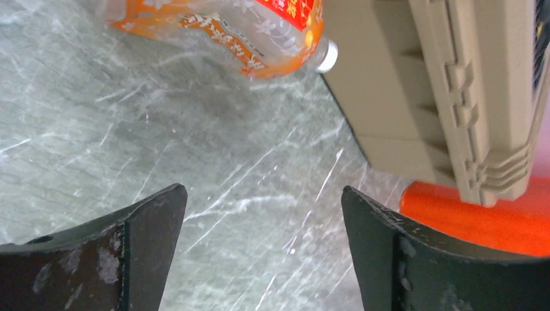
Operator: Give me the range from the camera to the bottle. Round it. Write numbers in words.
Robot: Nineteen centimetres
Operator: Along the gripper's pointing direction, how far is the fingertip plane from the white cap? Round it. Write numbers in words.
Robot: Sixteen centimetres
Operator: With respect to the gripper, is the white cap located on the left or on the right?
Robot: Right
Operator: Please check if the fingers are aligned to the bottle within 1.3 centimetres. Return a boolean.
Robot: False
